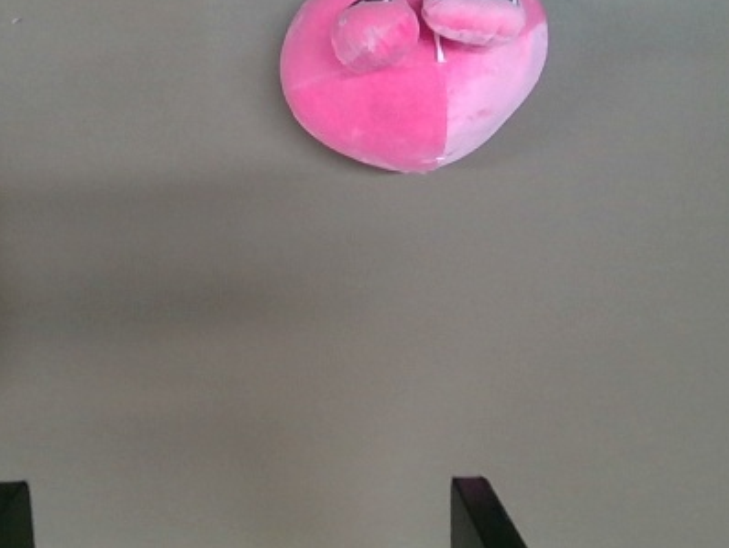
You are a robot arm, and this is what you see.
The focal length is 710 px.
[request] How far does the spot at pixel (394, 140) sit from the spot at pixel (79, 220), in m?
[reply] around 0.299 metres
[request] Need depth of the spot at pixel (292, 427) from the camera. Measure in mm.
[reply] around 665 millimetres
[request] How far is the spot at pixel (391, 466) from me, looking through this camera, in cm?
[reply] around 68.0 centimetres
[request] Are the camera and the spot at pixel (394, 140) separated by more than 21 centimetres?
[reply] yes
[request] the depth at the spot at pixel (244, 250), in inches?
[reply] around 24.2 inches
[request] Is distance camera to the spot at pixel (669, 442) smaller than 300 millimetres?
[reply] no
